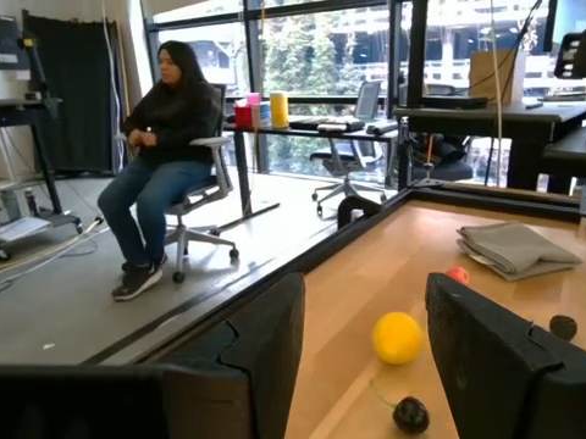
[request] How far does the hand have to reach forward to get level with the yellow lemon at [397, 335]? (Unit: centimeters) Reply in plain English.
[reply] In the gripper's forward direction, the gap from the tips to the yellow lemon at [397, 335] measures 19.5 cm.
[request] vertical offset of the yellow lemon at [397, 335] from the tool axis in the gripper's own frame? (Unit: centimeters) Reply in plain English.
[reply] In the end effector's frame, the yellow lemon at [397, 335]'s up/down displacement from the approach line is 15.5 cm down.
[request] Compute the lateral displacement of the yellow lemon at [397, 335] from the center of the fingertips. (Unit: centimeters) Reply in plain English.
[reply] The TCP must translate sideways to align with the yellow lemon at [397, 335], by 4.7 cm right.
